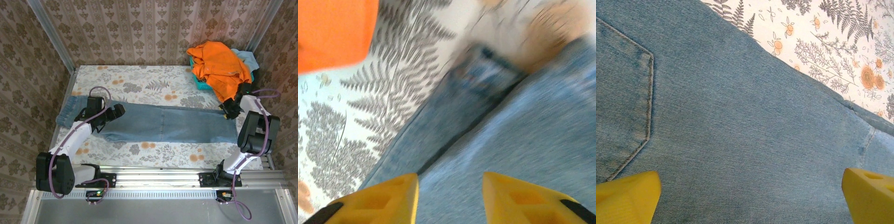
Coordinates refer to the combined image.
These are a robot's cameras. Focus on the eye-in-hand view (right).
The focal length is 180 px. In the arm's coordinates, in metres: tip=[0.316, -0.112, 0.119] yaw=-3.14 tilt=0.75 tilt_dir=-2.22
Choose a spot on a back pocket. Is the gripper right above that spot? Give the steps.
Back pocket: at (619, 107)
Where the gripper would land: (704, 159)
Gap right in the image ≈ -0.067 m
Gap up in the image ≈ 0.043 m
Image right, in the arm's axes = (cos(yaw), sin(yaw)) = (cos(-3.14), sin(-3.14)) = (-1.000, -0.002)
Image up, in the arm's axes = (-sin(yaw), cos(yaw)) = (0.002, -1.000)
Move = gap right × image right + gap up × image up = -0.067 × (-1.000, -0.002) + 0.043 × (0.002, -1.000) = (0.067, -0.043) m
New position = tip + move = (0.316, -0.112) + (0.067, -0.043) = (0.383, -0.155) m
Distance to move = √(0.067² + (-0.043)²) = 0.080 m
Lined up (within 0.02 m)? 0.080 ≥ 0.02, so no
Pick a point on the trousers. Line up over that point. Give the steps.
Trousers: at (735, 116)
Where the gripper would land: (704, 159)
Gap right in the image ≈ 0.031 m
Gap up in the image ≈ 0.040 m
Image right, in the arm's axes = (cos(yaw), sin(yaw)) = (cos(-3.14), sin(-3.14)) = (-1.000, -0.002)
Image up, in the arm's axes = (-sin(yaw), cos(yaw)) = (0.002, -1.000)
Move = gap right × image right + gap up × image up = 0.031 × (-1.000, -0.002) + 0.040 × (0.002, -1.000) = (-0.031, -0.040) m
New position = tip + move = (0.316, -0.112) + (-0.031, -0.040) = (0.285, -0.152) m
Distance to move = √((-0.031)² + (-0.040)²) = 0.051 m
Lined up already (within 0.02 m)? 0.051 ≥ 0.02, so no
